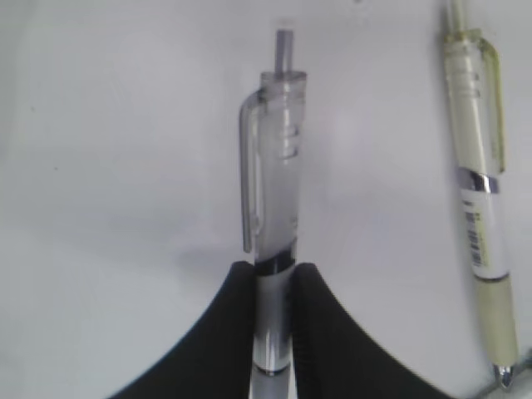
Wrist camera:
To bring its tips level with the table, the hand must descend 3 centimeters.
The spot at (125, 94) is 0 centimeters above the table.
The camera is 14 centimeters above the table.
